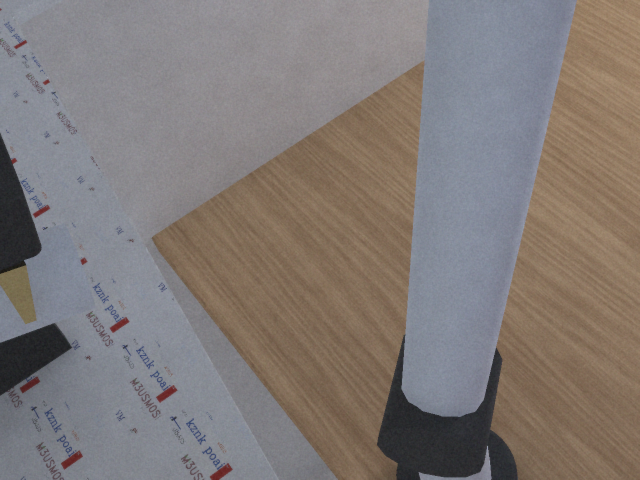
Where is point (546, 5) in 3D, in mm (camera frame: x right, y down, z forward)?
(86, -89, 353)

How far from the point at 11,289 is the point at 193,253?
42.6cm

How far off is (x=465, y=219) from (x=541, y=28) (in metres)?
0.122

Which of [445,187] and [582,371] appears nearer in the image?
[445,187]

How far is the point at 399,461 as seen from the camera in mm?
690

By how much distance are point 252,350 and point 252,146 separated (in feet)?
0.843

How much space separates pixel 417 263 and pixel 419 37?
2.186 feet

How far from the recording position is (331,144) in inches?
43.39

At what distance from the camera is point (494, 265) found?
495mm

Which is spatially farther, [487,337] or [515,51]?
[487,337]

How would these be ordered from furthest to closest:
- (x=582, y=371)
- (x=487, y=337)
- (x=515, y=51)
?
(x=582, y=371) > (x=487, y=337) > (x=515, y=51)

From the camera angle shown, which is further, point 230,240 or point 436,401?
point 230,240

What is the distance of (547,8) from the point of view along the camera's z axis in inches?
13.95

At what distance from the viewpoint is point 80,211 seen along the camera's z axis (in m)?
2.158

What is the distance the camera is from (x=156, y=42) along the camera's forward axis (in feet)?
3.006

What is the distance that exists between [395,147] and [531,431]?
38.6 centimetres

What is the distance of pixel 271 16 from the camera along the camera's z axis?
3.215 feet

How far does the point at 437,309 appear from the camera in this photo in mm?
534

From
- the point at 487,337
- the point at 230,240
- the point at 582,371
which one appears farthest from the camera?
the point at 230,240

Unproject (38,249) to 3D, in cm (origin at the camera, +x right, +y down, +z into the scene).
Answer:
(-18.0, 0.6, 59.6)

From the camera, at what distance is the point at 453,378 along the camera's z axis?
595mm

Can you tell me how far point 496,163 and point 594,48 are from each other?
29.80 inches

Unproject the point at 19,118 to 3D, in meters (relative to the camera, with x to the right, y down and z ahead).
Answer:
(-0.780, -0.315, 2.413)
